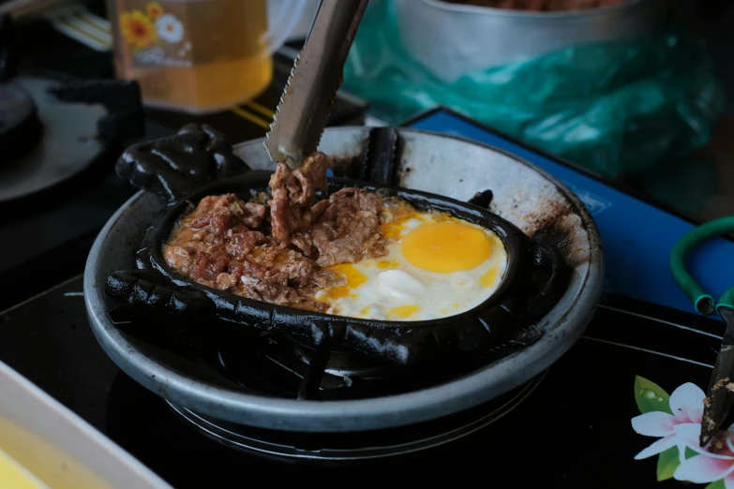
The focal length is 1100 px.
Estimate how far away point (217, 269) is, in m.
0.63
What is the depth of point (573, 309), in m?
0.59
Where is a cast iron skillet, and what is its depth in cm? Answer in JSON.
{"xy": [319, 332], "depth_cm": 57.5}
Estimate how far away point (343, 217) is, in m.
0.68
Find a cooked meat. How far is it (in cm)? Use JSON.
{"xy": [291, 243], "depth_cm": 65.9}
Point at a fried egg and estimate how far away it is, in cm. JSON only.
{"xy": [422, 272], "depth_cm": 63.1}
